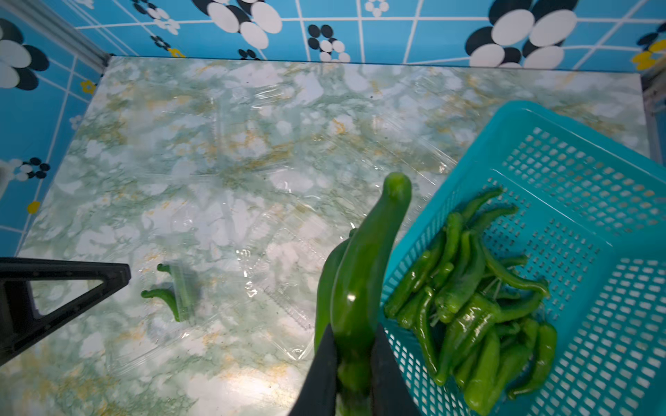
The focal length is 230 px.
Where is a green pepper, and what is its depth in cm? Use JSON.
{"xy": [359, 276], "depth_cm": 7.9}
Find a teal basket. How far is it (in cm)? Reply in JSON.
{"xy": [586, 189], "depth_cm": 29.5}
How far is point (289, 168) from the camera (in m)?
0.42
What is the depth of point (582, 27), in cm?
34.7
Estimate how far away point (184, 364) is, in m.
0.36
